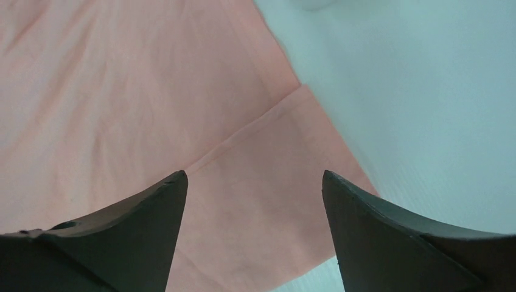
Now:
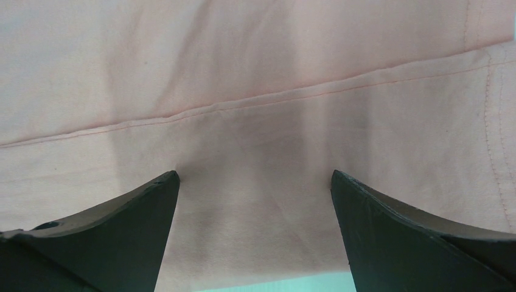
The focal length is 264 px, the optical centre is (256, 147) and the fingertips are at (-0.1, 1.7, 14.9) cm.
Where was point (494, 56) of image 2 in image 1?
[295, 99]
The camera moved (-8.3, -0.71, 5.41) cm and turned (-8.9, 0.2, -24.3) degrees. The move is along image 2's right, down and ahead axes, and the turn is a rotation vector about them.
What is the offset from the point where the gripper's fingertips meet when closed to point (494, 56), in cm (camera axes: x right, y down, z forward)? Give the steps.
Match in image 1: (295, 99)
Lens distortion: small
Without the rotation = (295, 99) rotated by (8.9, -0.2, 24.3) degrees = (321, 78)
Parallax in x = 321 - 494 = -173 px
Pixels from centre = 321 - 256 = 65 px
Depth = (focal length * move right - pixels from centre * move ahead) / parallax = (264 * (-8.3) - 65 * 5.41) / (-173) = (-2191.2 - 351.65) / (-173) = -2542.85 / (-173) = 14.7 cm
Right of the camera ≈ 13.4 cm
Down from the camera ≈ -5.1 cm
From the fingertips = (right, down, depth) - fingertips = (13.4, -5.1, 14.7) - (-0.1, 1.7, 14.9) = (13.5, -6.8, -0.2) cm
Between the fingers? no
